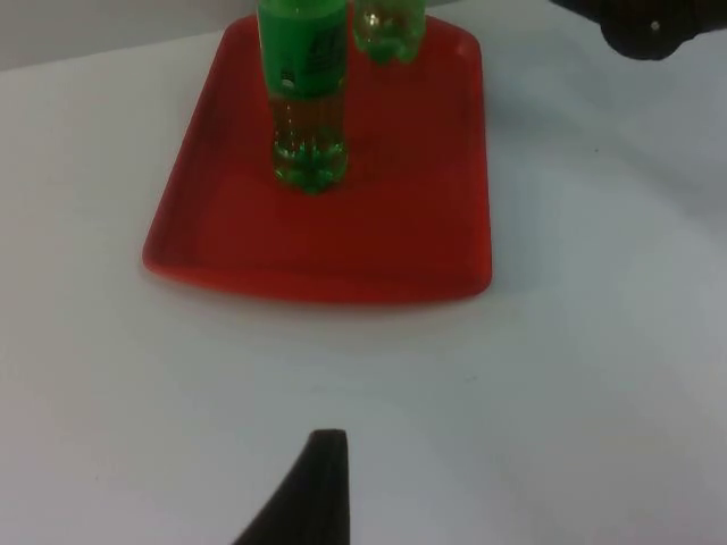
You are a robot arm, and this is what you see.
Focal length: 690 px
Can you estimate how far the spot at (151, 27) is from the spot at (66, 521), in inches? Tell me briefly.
The Euclidean distance from the spot at (66, 521) to the spot at (151, 27) measures 19.4 inches.
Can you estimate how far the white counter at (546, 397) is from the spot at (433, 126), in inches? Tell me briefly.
The Euclidean distance from the spot at (433, 126) to the white counter at (546, 397) measures 11.2 inches.
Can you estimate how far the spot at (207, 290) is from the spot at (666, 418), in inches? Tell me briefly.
The Euclidean distance from the spot at (666, 418) to the spot at (207, 290) measures 12.6 inches.
